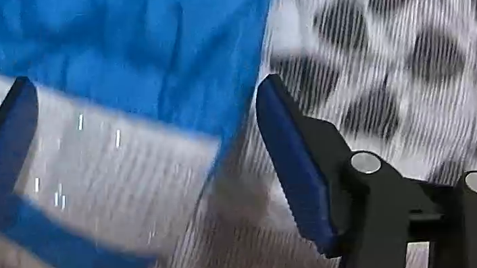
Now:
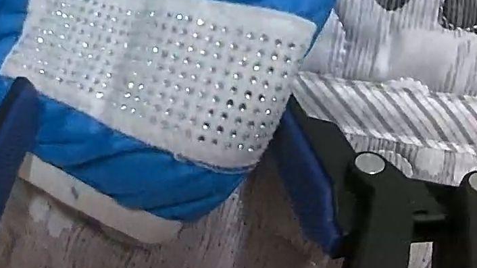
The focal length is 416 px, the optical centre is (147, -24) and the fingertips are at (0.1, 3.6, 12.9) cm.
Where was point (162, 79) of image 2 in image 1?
[87, 180]
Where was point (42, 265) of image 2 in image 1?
out of view
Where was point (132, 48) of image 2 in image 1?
[63, 148]
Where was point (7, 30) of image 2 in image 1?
out of view
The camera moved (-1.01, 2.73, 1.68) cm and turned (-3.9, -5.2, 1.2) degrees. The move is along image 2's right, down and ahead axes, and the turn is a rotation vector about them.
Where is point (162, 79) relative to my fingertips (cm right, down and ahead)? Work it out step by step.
In image 1: (87, 180)
Lens distortion: too large to triangulate
Depth ≈ 10.2 cm
Right of the camera = (x - centre x) × depth / focal length = (162 - 147) × 10.2 / 416 = 0.4 cm
Down from the camera = (y - centre y) × depth / focal length = (79 - (-24)) × 10.2 / 416 = 2.5 cm
From the fingertips = (right, down, depth) - fingertips = (0.4, 2.5, 10.2) - (0.1, 3.6, 12.9) = (0.3, -1.1, -2.7) cm
Between the fingers? maybe
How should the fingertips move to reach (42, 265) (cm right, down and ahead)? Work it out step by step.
In image 1: out of view, so can't triangulate
Depth ≈ 11.7 cm
Right of the camera ≈ -3.7 cm
Down from the camera ≈ 10.2 cm
From the fingertips = (right, down, depth) - fingertips = (-3.7, 10.2, 11.7) - (0.1, 3.6, 12.9) = (-3.8, 6.6, -1.2) cm
Between the fingers? no
